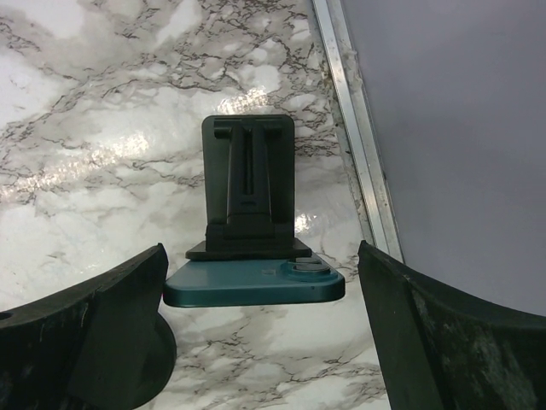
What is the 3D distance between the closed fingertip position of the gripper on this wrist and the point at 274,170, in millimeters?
118

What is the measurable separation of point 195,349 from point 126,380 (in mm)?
211

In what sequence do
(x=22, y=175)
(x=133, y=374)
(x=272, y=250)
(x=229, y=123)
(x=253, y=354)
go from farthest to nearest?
(x=253, y=354) → (x=22, y=175) → (x=229, y=123) → (x=272, y=250) → (x=133, y=374)

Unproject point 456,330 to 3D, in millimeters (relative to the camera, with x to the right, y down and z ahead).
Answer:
(37, 25, 67)

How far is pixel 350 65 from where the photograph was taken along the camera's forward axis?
273 mm

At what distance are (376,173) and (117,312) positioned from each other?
0.811ft

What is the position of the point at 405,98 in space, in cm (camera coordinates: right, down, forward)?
(9.1, -7.6, 23.2)

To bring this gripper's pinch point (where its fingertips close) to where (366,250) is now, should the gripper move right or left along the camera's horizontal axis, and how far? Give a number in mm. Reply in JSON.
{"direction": "right", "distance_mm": 42}

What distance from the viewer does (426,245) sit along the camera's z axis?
27.3 cm

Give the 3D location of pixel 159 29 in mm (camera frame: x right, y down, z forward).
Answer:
(-84, -128, 240)

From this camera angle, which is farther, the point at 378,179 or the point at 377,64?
the point at 378,179

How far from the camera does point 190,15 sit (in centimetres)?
23.9

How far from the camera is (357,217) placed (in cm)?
28.4

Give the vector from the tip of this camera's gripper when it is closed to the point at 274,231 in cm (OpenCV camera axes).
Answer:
(0.5, -0.6, 4.0)

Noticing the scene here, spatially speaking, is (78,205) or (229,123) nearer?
(229,123)

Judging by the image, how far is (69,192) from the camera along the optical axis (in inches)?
10.36

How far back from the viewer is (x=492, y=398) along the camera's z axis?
2.38 inches

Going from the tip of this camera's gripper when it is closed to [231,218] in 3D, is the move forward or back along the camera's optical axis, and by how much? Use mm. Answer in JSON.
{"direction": "forward", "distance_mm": 44}

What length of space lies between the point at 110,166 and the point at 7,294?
5.68 inches

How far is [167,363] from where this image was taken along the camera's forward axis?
0.953ft

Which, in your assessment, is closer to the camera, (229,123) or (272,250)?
(272,250)

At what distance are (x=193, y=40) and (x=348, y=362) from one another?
308 mm

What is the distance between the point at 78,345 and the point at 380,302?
0.091 metres

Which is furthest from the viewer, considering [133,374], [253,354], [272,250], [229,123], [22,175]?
[253,354]

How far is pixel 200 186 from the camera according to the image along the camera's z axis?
26.9cm

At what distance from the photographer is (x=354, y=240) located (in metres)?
0.288

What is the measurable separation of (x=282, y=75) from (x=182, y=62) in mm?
75
